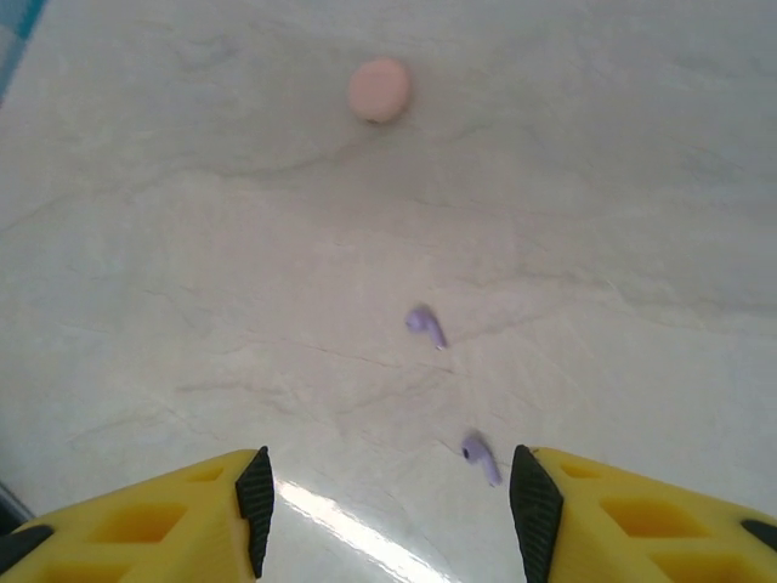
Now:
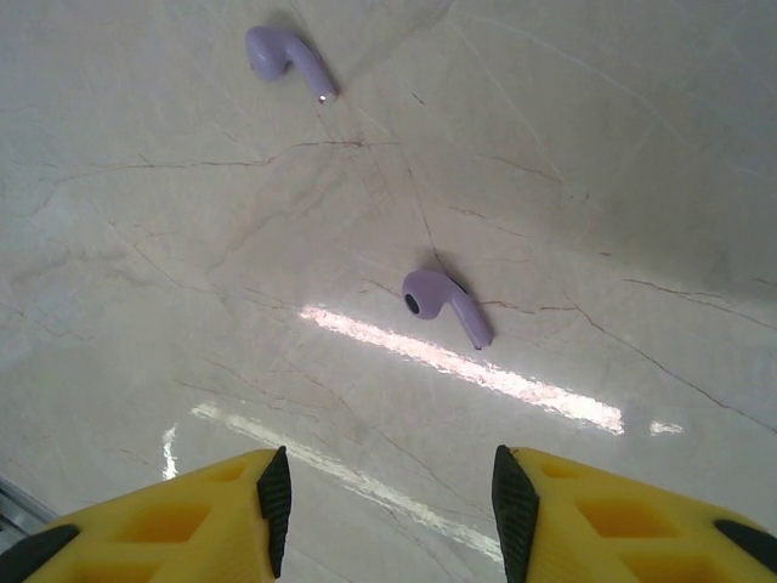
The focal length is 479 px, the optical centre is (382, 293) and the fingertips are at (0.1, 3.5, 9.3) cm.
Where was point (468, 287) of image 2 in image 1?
[491, 453]
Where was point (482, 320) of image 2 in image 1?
[496, 471]
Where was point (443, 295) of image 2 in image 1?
[480, 454]
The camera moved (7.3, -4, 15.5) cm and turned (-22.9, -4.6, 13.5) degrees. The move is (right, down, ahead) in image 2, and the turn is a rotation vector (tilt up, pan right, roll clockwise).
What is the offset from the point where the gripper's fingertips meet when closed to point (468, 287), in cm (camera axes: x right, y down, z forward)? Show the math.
In image 1: (491, 453)
Lens distortion: small
Corrected for the turn = (491, 453) rotated by (22.9, 4.6, -13.5) degrees = (539, 225)
Shift in x = 539 - 468 = 71 px
Pixels from centre = 539 - 382 = 157 px
Depth = (focal length × move right - pixels from centre × move ahead) / shift = (479 × 7.3 - 157 × 15.5) / 71 = (3496.7 - 2433.5) / 71 = 1063.2 / 71 = 15.0 cm
Right of the camera = (x - centre x) × depth / focal length = (468 - 382) × 15.0 / 479 = 2.7 cm
Down from the camera = (y - centre y) × depth / focal length = (287 - 293) × 15.0 / 479 = -0.2 cm
From the fingertips = (right, down, depth) - fingertips = (2.7, -0.2, 15.0) - (0.1, 3.5, 9.3) = (2.6, -3.7, 5.7) cm
Would closing now pinch that exact spot? no
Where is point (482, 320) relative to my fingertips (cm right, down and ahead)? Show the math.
In image 1: (496, 471)
Lens distortion: small
Corrected for the turn = (496, 471) rotated by (22.9, 4.6, -13.5) degrees = (546, 241)
Shift in y = 241 - 320 = -79 px
Pixels from centre = 241 - 293 = -52 px
Depth = (focal length × move down - pixels from centre × move ahead) / shift = (479 × (-4) - (-52) × 15.5) / (-79) = (-1916 - (-806)) / (-79) = -1110 / (-79) = 14.1 cm
Right of the camera = (x - centre x) × depth / focal length = (482 - 382) × 14.1 / 479 = 2.9 cm
Down from the camera = (y - centre y) × depth / focal length = (320 - 293) × 14.1 / 479 = 0.8 cm
From the fingertips = (right, down, depth) - fingertips = (2.9, 0.8, 14.1) - (0.1, 3.5, 9.3) = (2.8, -2.7, 4.8) cm
Would closing now pinch that exact spot? no
